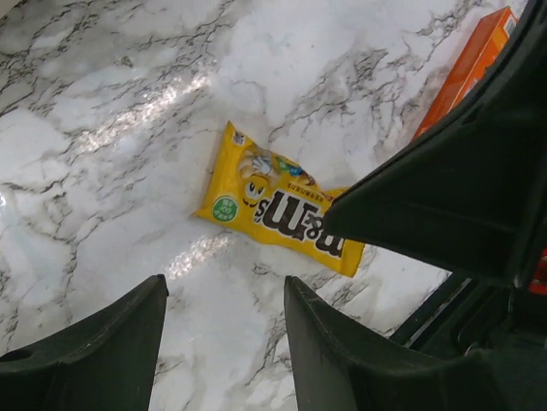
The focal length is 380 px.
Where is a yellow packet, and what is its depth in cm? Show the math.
Pixel: (261, 196)
Endpoints: (272, 243), (303, 170)
Apparent size = sqrt((303 - 272)^2 + (243 - 170)^2) = 79 px
Actual size: about 5.1 cm
Depth = focal length * actual size / apparent size = 380 * 5.1 / 79 = 24.5 cm
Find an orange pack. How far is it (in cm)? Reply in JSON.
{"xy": [492, 33], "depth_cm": 32.5}
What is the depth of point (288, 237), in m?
0.247
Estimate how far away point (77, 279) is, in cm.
20.8
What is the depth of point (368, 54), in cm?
29.2
